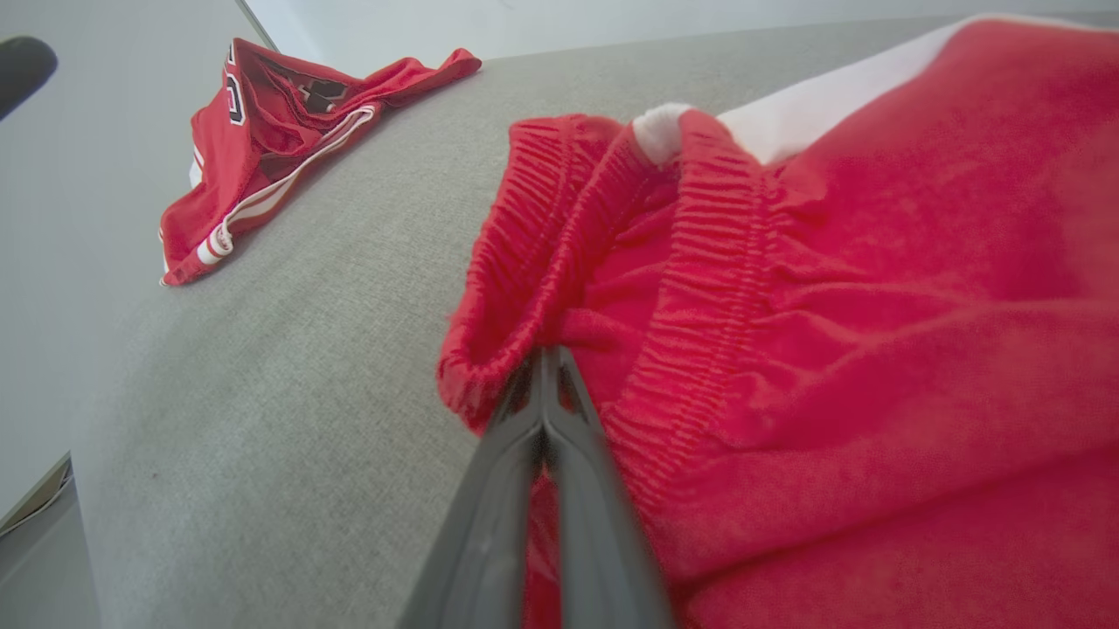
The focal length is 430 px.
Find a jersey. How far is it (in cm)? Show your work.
Pixel: (288, 123)
Opposite edges: (229, 49), (317, 166)
Size in the image = √((317 − 229)² + (166 − 49)²) = 146 px
Physical size ≈ 10.0 cm
Distance from the camera = focal length × physical size ÷ size in the image = 430 × 10.0 ÷ 146 = 29.5 cm
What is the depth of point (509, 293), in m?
0.11
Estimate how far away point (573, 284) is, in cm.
11.1
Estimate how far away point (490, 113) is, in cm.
27.3
